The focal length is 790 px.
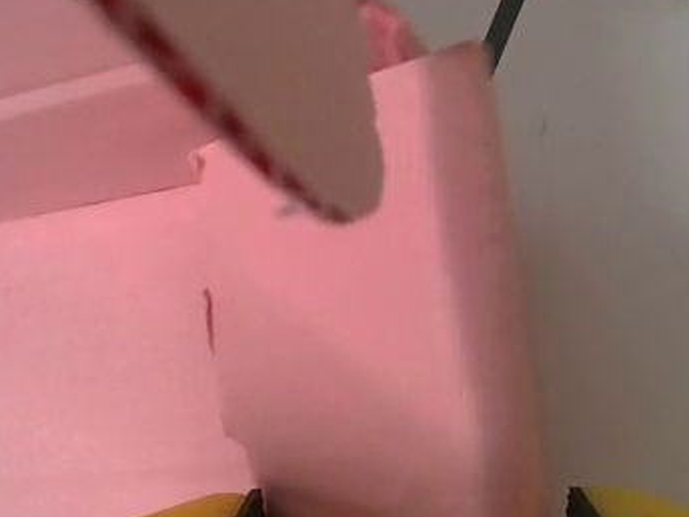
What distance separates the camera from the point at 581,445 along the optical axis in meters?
0.116

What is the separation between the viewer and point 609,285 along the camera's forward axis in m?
0.118

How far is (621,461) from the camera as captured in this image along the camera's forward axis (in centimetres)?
11.3

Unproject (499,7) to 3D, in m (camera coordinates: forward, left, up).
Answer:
(0.133, -0.027, 0.043)

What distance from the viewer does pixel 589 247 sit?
0.120 m

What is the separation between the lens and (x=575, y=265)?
0.121 meters

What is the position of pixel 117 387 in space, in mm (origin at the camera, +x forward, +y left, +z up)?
(141, 39, -22)

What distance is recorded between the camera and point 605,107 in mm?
123

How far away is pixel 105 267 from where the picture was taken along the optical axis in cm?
14.2

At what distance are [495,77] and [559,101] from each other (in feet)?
0.039

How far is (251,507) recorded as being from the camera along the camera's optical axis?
9.0 cm

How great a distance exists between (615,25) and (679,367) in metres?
0.055

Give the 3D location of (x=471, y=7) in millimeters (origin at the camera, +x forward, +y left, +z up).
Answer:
(135, -22, 44)

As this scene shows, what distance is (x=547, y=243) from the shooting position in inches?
4.83
